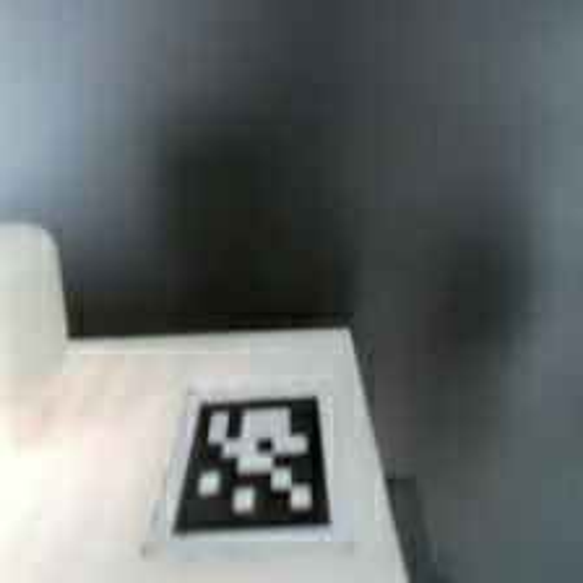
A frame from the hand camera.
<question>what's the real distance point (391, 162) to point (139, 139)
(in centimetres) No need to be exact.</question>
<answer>Estimated: 5 centimeters.</answer>
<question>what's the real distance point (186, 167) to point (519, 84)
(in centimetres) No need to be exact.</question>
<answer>Estimated: 7 centimeters.</answer>
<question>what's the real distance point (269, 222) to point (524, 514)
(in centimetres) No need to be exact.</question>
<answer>Estimated: 8 centimeters.</answer>
